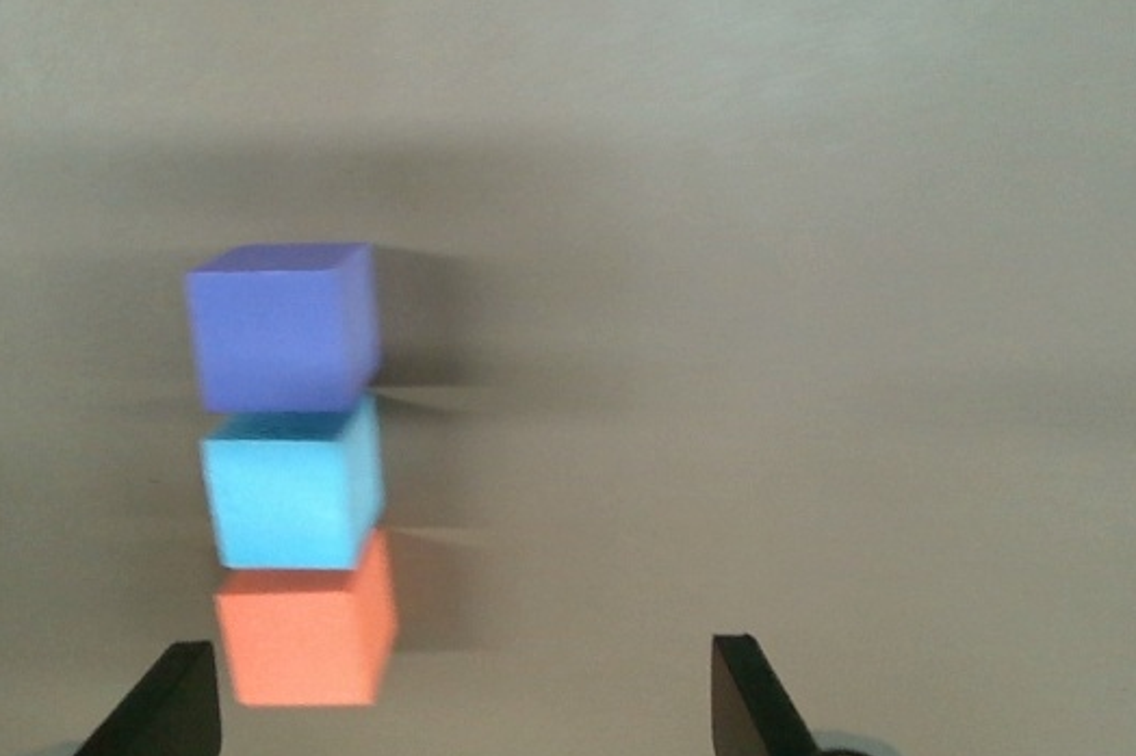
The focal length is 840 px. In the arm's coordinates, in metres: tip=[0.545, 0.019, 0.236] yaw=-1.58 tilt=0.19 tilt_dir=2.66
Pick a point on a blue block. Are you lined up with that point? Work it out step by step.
Blue block: at (289, 494)
Where the gripper would land: (537, 330)
Gap right in the image ≈ -0.102 m
Gap up in the image ≈ -0.056 m
Image right, in the arm's axes = (cos(yaw), sin(yaw)) = (cos(-1.58), sin(-1.58)) = (-0.009, -1.000)
Image up, in the arm's axes = (-sin(yaw), cos(yaw)) = (1.000, -0.009)
Move = gap right × image right + gap up × image up = -0.102 × (-0.009, -1.000) + (-0.056) × (1.000, -0.009) = (-0.055, 0.103) m
Target = tip + move = (0.545, 0.019) + (-0.055, 0.103) = (0.490, 0.122) m
Distance to move = √((-0.055)² + 0.103²) = 0.117 m
Lined up (within 0.02 m)? 0.117 ≥ 0.02, so no
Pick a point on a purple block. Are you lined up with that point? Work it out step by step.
Purple block: at (280, 326)
Where the gripper would land: (537, 330)
Gap right in the image ≈ -0.099 m
Gap up in the image ≈ 0.018 m
Image right, in the arm's axes = (cos(yaw), sin(yaw)) = (cos(-1.58), sin(-1.58)) = (-0.009, -1.000)
Image up, in the arm's axes = (-sin(yaw), cos(yaw)) = (1.000, -0.009)
Move = gap right × image right + gap up × image up = -0.099 × (-0.009, -1.000) + 0.018 × (1.000, -0.009) = (0.019, 0.099) m
Target = tip + move = (0.545, 0.019) + (0.019, 0.099) = (0.564, 0.118) m
Distance to move = √(0.019² + 0.099²) = 0.101 m
Lined up (within 0.02 m)? 0.101 ≥ 0.02, so no
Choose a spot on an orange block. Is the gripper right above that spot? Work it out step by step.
Orange block: at (306, 640)
Where the gripper would land: (537, 330)
Gap right in the image ≈ -0.104 m
Gap up in the image ≈ -0.133 m
Image right, in the arm's axes = (cos(yaw), sin(yaw)) = (cos(-1.58), sin(-1.58)) = (-0.009, -1.000)
Image up, in the arm's axes = (-sin(yaw), cos(yaw)) = (1.000, -0.009)
Move = gap right × image right + gap up × image up = -0.104 × (-0.009, -1.000) + (-0.133) × (1.000, -0.009) = (-0.132, 0.105) m
Target = tip + move = (0.545, 0.019) + (-0.132, 0.105) = (0.413, 0.124) m
Distance to move = √((-0.132)² + 0.105²) = 0.169 m
Lined up (within 0.02 m)? 0.169 ≥ 0.02, so no
